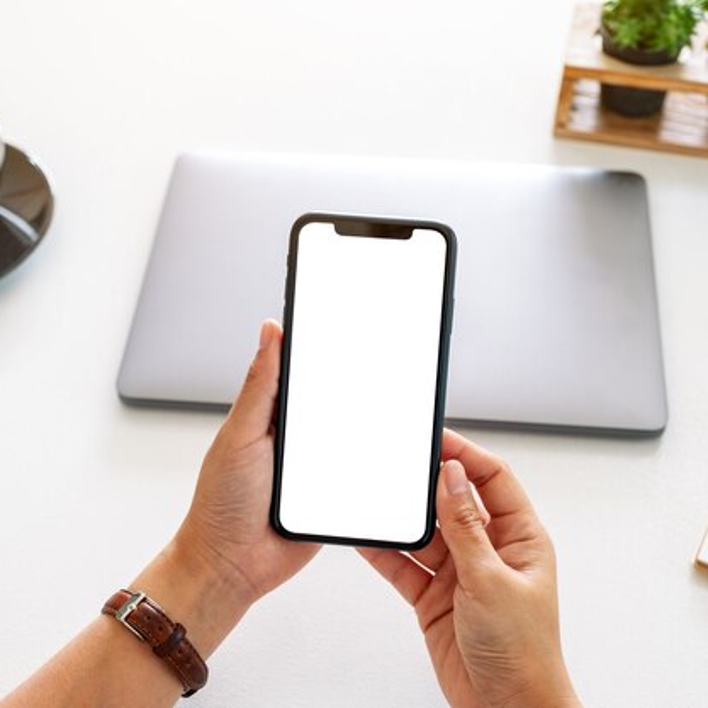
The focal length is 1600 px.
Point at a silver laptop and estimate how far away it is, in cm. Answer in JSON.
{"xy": [510, 280], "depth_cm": 93.7}
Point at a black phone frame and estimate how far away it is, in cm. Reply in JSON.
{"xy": [440, 372], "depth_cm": 79.1}
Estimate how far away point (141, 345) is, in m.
0.92
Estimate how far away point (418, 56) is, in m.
1.12
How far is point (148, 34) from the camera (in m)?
1.15
